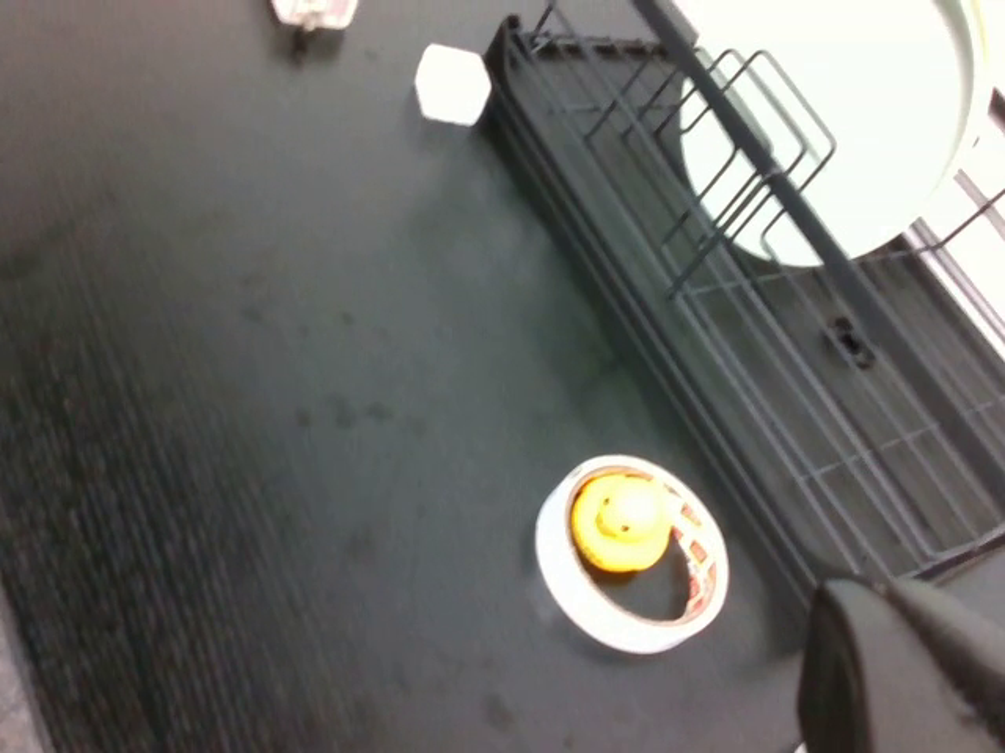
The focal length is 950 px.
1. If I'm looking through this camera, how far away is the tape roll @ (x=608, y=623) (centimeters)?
Estimated at 42.9 centimeters.
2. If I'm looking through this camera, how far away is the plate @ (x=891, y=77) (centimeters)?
Estimated at 56.9 centimeters.
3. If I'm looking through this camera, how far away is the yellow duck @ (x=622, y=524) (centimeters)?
Estimated at 43.6 centimeters.
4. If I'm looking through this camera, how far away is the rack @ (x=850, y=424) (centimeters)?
Estimated at 58.0 centimeters.
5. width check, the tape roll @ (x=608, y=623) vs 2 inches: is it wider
Yes
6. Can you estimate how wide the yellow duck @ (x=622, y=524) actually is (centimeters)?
Approximately 4.8 centimeters.
